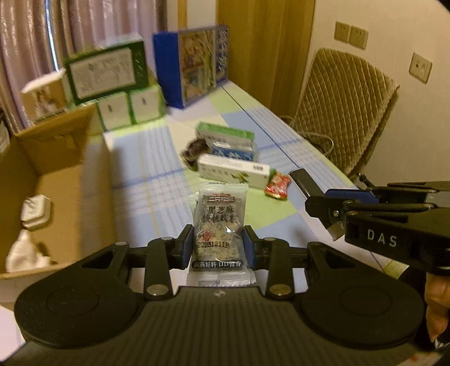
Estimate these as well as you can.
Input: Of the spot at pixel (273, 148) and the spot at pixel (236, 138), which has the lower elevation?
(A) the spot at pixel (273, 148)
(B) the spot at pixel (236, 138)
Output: (A) the spot at pixel (273, 148)
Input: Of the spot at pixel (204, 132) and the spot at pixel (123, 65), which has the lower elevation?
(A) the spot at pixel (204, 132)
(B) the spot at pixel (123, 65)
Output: (A) the spot at pixel (204, 132)
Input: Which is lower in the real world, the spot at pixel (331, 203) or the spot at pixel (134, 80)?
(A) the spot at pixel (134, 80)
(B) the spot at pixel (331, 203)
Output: (A) the spot at pixel (134, 80)
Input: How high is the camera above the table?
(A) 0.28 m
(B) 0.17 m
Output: (A) 0.28 m
